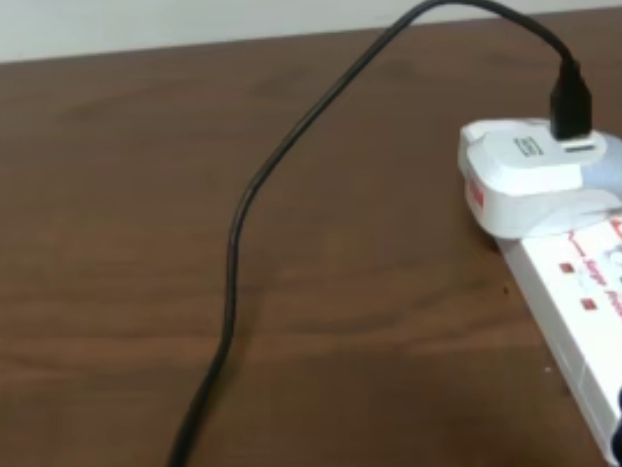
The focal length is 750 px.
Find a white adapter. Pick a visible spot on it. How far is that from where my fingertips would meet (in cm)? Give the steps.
Where the fingertips would meet: at (236, 434), depth ≈ 9.5 cm
White adapter: at (546, 183), depth ≈ 32.8 cm
Forward = object depth − fingertip depth = 32.8 − 9.5 = 23.3 cm
Right of the fingertips ≈ 13.5 cm
Down from the fingertips ≈ -2.4 cm
Straight-line distance = √(forward² + right² + down²) = √(23.3² + 13.5² + (-2.4)²) = 27.0 cm
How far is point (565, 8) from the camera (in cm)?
61.2
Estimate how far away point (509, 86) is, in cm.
50.4
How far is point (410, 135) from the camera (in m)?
0.467
